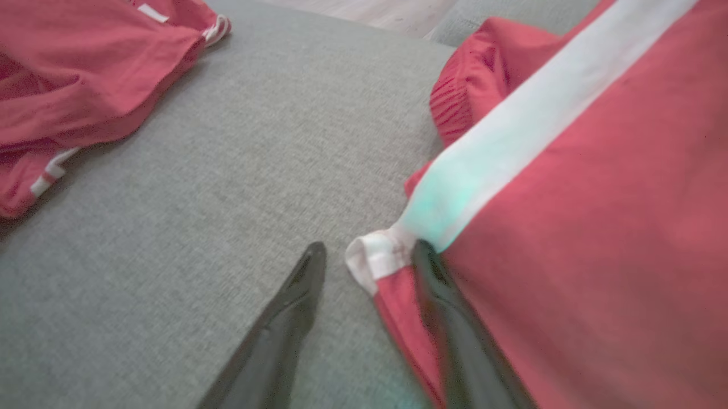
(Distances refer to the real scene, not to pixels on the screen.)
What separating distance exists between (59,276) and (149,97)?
10.0 cm

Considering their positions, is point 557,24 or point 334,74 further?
point 557,24

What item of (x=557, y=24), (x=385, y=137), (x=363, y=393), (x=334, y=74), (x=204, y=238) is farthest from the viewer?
(x=557, y=24)

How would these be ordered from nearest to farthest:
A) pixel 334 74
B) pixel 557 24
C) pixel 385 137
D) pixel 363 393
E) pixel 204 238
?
pixel 363 393 → pixel 204 238 → pixel 385 137 → pixel 334 74 → pixel 557 24

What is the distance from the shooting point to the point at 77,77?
12.2cm

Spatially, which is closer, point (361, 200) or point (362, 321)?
point (362, 321)

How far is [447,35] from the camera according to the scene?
0.365m

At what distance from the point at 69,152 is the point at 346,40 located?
179mm

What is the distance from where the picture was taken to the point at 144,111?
0.148 metres

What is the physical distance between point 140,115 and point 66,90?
1.22 inches

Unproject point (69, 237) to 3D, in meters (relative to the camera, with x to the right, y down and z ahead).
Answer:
(-0.124, 0.004, 0.113)

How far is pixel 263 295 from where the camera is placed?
0.099m

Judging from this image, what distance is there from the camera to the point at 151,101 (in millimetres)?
151

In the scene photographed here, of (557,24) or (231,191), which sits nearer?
(231,191)

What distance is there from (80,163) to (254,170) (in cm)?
9.2

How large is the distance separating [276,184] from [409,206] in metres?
0.060

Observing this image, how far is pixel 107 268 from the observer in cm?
10.5

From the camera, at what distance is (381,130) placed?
0.145 m

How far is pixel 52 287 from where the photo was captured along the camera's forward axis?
0.102m

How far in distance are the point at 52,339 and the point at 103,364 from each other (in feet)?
0.081

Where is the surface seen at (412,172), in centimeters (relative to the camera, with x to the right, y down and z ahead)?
(2.2, -2.5, 12.9)

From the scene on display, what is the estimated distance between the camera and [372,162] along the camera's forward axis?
5.21 inches

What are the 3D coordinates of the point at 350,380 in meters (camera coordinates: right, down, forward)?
(-0.004, 0.046, 0.084)
